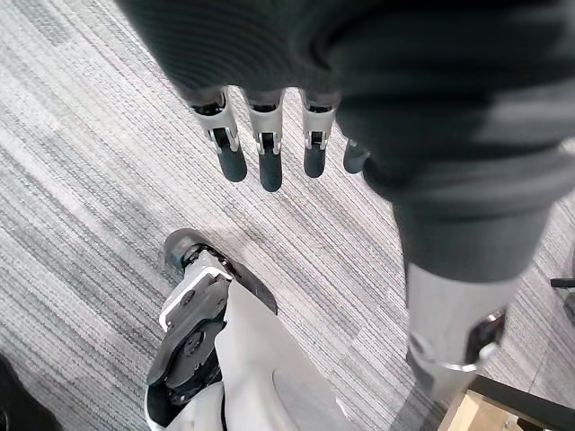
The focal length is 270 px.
In this image, which is closer: the spot at (270, 121) or the spot at (374, 416)?
spot at (270, 121)
How far back from the lens is the spot at (121, 310), in millimetres? Number only.
422
How much more distant from the viewpoint is the spot at (518, 356) than the spot at (536, 40), in millimetres? Number only.
536
Please verify whether the lens is less than 370 millimeters from the spot at (342, 380). Answer yes or no.
no
